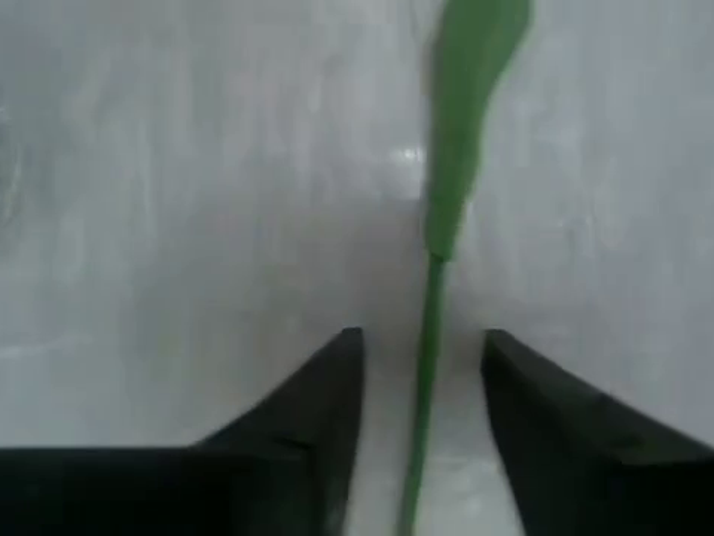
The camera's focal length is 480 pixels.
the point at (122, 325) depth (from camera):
9 centimeters
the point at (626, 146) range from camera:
10 centimeters
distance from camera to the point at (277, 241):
9 centimeters
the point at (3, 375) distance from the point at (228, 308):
4 centimeters
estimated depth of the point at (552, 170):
10 centimeters
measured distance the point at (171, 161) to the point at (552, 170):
8 centimeters
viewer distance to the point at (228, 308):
9 centimeters
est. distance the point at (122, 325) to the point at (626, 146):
11 centimeters
